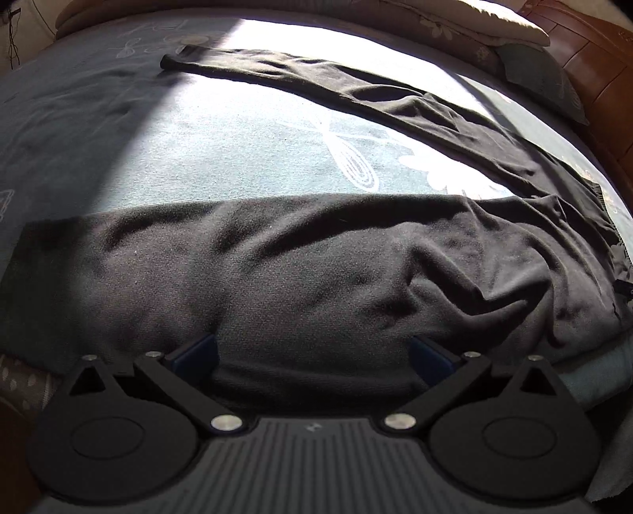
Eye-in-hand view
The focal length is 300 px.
Let me check the distance from point [289, 82] to point [91, 273].
A: 16 cm
B: 29 cm
C: 53 cm
D: 9 cm
=> B
I'd like the distance from the camera to the blue-green bedspread at [237, 158].
A: 22 cm
B: 42 cm
=> A
Is point [300, 265] more distant from the camera than 7 cm?
A: Yes
B: No
=> A
Which is nearest the camera out of point [289, 82] and point [91, 273]?
A: point [91, 273]
B: point [289, 82]
=> A
Given point [404, 229] and point [284, 79], return the one closer to the camera.
A: point [284, 79]
B: point [404, 229]
=> B
So how far away from us is point [441, 235] in this picture?
A: 22 cm
B: 13 cm
=> A
